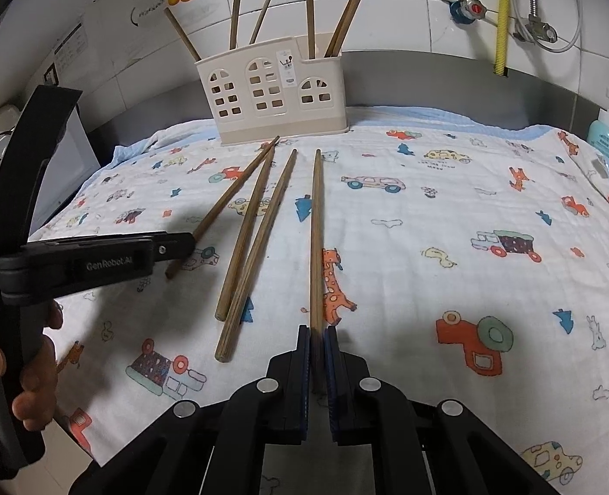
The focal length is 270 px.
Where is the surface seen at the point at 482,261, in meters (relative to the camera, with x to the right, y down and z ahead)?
(0.111, 0.007, 0.141)

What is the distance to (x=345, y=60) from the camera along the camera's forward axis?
0.35 metres

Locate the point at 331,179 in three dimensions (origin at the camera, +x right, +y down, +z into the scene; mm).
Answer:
(24, -62, 236)

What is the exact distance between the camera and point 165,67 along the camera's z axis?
16.00 inches

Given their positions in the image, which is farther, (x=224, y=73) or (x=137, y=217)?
(x=224, y=73)

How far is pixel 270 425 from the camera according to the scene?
2.38 inches

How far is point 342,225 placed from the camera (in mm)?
186

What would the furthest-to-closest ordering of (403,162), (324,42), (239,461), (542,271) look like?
(324,42)
(403,162)
(542,271)
(239,461)

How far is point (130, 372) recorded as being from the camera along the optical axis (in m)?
0.12

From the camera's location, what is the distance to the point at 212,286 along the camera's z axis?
164 millimetres

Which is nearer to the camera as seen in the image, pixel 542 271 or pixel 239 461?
pixel 239 461

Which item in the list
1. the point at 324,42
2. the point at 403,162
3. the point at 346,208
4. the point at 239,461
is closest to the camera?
the point at 239,461

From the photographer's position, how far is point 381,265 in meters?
0.15

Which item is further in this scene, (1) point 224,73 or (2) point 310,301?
(1) point 224,73

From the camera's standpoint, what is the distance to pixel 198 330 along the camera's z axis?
0.460 feet

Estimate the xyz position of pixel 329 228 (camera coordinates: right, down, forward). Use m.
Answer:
(0.017, -0.013, 0.186)

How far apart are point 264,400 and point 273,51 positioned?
0.34 meters

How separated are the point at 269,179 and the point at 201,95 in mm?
323

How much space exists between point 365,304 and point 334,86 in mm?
280

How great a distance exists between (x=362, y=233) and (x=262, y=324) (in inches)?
3.51

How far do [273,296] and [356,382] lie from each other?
0.270ft

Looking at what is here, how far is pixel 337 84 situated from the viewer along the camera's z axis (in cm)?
28.9

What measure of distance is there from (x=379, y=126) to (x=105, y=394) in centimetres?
40.9
